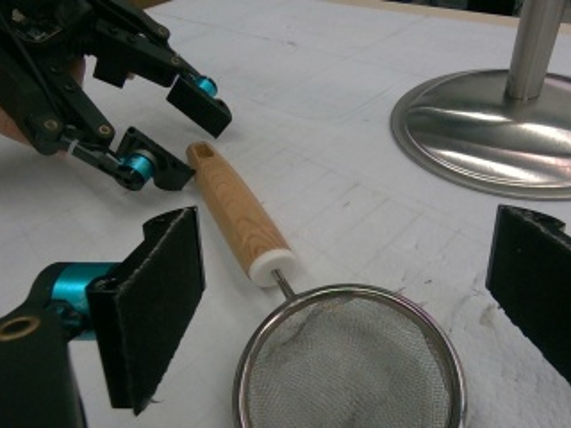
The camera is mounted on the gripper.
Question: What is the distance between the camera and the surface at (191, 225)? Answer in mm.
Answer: 95 mm.

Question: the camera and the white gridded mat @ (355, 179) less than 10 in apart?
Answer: Yep.

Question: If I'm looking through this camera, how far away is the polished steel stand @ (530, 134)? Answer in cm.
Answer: 19.9 cm.

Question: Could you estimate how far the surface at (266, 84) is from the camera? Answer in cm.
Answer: 32.3 cm.

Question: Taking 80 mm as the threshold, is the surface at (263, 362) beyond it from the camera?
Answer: Yep.

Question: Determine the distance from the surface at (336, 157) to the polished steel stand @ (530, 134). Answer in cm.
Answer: 10.5 cm.

